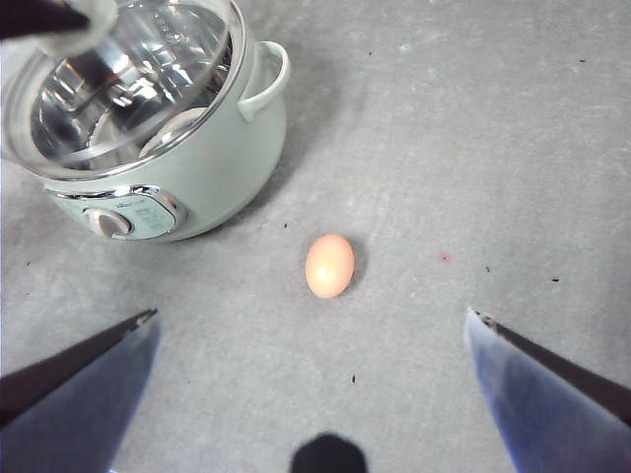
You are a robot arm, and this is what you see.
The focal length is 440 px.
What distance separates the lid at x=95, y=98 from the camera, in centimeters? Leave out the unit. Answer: 46.3
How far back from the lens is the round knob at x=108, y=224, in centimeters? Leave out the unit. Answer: 38.3
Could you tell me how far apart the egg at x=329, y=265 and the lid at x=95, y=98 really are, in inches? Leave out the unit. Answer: 12.1
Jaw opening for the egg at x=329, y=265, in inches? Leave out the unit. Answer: 1.6
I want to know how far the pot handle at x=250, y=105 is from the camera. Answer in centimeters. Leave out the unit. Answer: 36.8
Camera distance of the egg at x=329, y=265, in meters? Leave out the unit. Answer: 0.379
